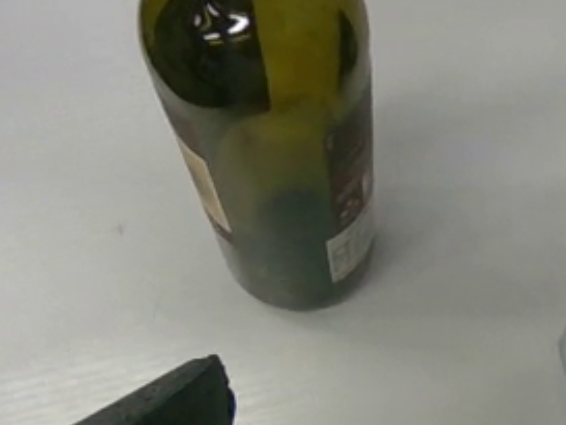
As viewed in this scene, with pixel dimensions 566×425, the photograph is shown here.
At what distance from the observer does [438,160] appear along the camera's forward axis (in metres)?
0.48

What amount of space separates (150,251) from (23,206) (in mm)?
69

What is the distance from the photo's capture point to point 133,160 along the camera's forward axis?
1.643 feet

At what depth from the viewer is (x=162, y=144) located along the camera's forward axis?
1.652 ft

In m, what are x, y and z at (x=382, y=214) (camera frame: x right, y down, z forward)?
(0.053, 0.001, 0.471)

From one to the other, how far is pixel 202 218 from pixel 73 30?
14.0cm

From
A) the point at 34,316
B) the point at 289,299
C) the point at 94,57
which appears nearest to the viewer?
the point at 289,299

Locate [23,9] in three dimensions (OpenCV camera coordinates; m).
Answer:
(-0.138, -0.112, 0.552)

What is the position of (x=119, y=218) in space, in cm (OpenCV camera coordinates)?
(-7.9, 0.4, 48.6)

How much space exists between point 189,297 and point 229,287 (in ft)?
0.06

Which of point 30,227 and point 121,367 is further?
point 30,227

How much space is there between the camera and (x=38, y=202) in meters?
0.49

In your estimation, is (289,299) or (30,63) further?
(30,63)

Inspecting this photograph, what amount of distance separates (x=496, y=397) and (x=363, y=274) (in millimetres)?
90

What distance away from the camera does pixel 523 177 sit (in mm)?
473

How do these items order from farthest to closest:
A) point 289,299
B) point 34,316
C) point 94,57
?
point 94,57 > point 34,316 > point 289,299

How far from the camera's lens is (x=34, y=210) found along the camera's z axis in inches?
19.41

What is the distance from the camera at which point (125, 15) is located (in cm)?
54.4

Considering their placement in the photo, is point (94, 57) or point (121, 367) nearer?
point (121, 367)

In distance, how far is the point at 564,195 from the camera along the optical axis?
466mm

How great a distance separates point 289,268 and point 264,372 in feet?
0.23

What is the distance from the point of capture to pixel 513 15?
521mm

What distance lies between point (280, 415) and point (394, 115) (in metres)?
0.18
